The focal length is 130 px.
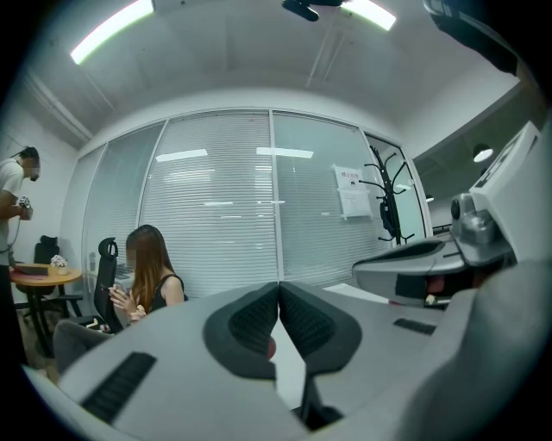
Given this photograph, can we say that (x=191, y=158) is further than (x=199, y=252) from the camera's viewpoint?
Yes

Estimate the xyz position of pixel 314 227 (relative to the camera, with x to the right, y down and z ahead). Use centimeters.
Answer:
(26.4, 6.2, 90.9)

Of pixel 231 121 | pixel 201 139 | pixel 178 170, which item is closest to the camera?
pixel 178 170

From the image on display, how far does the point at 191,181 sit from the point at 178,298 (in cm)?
77.3

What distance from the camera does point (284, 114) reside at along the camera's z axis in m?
1.082

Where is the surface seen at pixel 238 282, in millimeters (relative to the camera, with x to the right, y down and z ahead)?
(-250, 405, 768)

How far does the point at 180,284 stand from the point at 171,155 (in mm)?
1008

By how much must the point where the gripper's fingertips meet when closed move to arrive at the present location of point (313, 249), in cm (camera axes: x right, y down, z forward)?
(24.5, 15.9, 77.1)

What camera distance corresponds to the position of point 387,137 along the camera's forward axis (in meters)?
1.296

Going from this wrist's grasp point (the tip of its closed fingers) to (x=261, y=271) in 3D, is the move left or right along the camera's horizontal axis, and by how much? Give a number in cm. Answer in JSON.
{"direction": "left", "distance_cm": 10.9}

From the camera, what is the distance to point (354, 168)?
1.056 meters

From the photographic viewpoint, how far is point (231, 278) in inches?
30.13

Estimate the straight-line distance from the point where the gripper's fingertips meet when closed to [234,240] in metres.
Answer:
0.763

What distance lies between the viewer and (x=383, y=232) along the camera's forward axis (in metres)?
0.995

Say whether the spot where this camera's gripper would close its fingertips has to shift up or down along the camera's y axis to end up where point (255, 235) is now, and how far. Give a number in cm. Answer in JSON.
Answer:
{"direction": "down", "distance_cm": 5.4}

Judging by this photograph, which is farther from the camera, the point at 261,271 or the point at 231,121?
the point at 231,121

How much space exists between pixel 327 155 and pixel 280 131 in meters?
0.467

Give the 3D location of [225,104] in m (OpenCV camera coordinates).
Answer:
(-0.524, -1.161, 1.008)

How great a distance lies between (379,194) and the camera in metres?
1.062

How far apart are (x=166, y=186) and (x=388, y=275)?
1.214 meters

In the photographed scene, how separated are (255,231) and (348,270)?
75.8 centimetres

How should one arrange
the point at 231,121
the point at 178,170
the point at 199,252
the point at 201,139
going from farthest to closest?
the point at 231,121
the point at 201,139
the point at 178,170
the point at 199,252

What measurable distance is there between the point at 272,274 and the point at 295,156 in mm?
913

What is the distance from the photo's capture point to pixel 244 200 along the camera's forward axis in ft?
2.854

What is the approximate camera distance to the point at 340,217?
37.48 inches

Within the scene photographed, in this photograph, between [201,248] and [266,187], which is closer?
[201,248]

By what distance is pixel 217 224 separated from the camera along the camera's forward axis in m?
0.814
